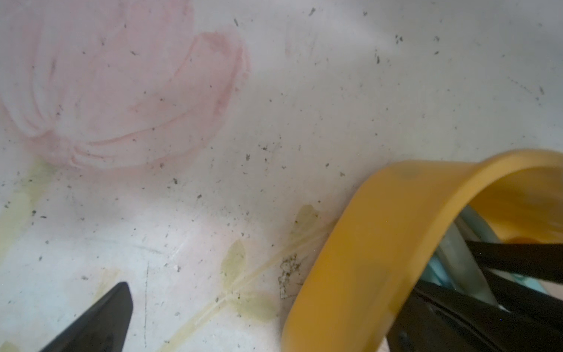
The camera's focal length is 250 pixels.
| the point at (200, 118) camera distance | 12.1 centimetres |
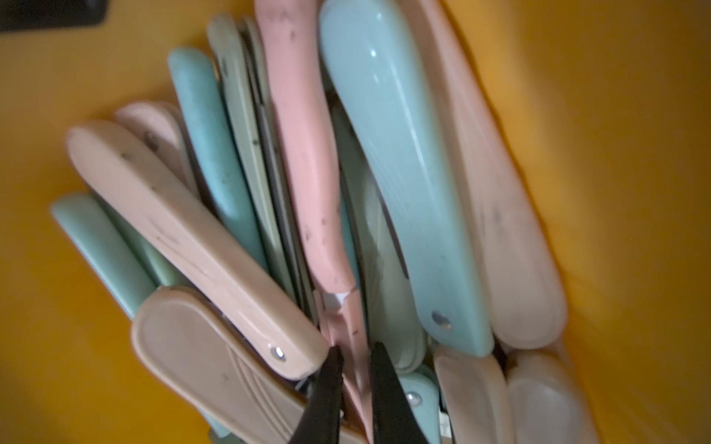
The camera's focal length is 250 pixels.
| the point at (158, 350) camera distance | 7.4 centimetres |
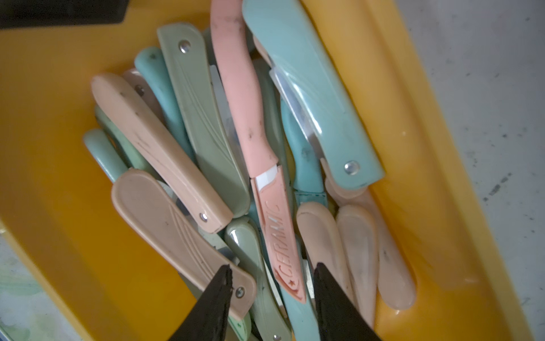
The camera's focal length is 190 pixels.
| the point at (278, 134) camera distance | 11.1 centimetres |
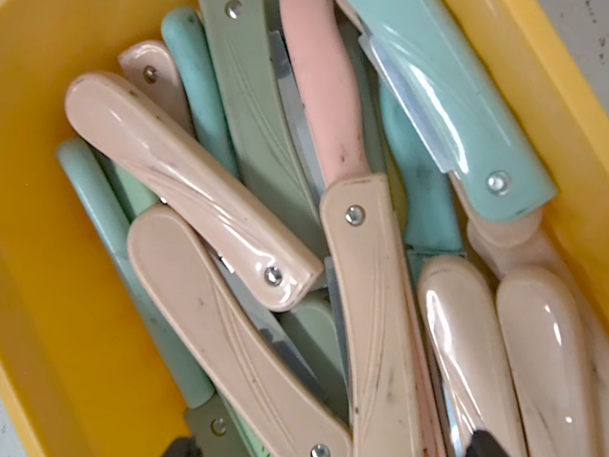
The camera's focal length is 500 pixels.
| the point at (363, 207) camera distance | 14.8 centimetres |
